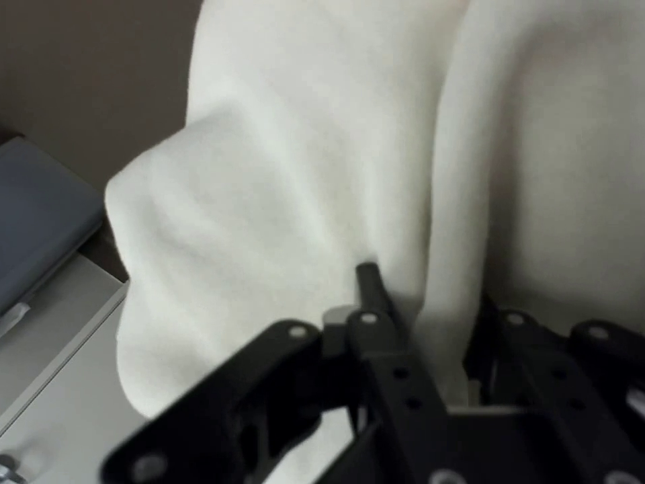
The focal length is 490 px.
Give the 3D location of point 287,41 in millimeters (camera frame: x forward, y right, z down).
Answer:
(170, -12, -69)

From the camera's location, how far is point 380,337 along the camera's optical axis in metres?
0.118

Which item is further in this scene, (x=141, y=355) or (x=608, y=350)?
(x=141, y=355)

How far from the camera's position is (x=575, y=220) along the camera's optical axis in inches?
5.43

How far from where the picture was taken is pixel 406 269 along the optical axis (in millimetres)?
151

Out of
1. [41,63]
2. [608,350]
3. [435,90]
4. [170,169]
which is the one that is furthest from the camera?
[41,63]

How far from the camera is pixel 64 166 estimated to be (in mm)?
2062

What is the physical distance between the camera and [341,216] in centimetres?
16.9

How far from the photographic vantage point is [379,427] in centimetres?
8.9

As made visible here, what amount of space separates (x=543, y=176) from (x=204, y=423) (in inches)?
4.35

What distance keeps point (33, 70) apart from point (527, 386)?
206.1 cm

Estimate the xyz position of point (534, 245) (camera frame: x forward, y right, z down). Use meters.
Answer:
(0.143, 0.061, 0.001)

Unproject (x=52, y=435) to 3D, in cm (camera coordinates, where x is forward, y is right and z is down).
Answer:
(178.2, -97.7, 70.3)

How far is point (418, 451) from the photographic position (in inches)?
2.93

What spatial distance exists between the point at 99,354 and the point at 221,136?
2.053m

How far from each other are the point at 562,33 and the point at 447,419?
4.14 inches

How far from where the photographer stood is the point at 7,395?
71.18 inches

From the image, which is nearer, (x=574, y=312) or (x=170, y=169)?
(x=574, y=312)

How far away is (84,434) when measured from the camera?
1.822 m

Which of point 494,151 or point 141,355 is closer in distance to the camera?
point 494,151

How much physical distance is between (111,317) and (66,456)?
55.0cm

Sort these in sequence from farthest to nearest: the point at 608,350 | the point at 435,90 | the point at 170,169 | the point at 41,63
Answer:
the point at 41,63 → the point at 170,169 → the point at 435,90 → the point at 608,350

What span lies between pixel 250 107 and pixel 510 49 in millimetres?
92
